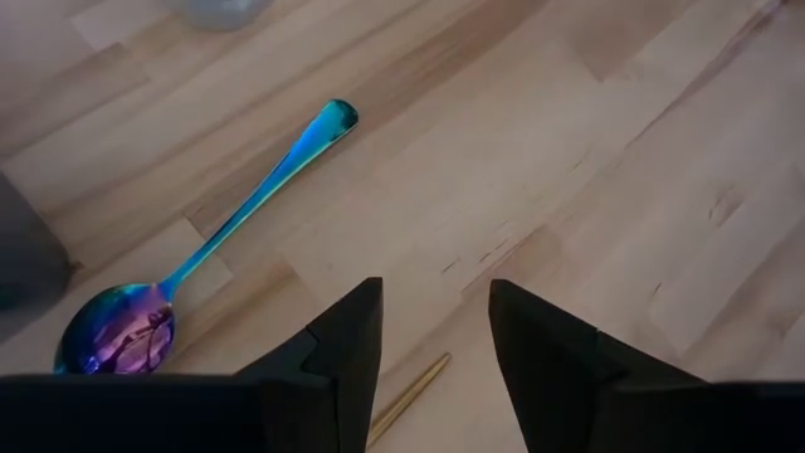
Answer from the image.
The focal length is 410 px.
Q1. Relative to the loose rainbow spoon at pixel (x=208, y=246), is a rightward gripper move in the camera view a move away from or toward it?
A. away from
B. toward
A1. A

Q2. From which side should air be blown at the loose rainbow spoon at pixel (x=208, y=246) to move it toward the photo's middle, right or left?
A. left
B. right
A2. A

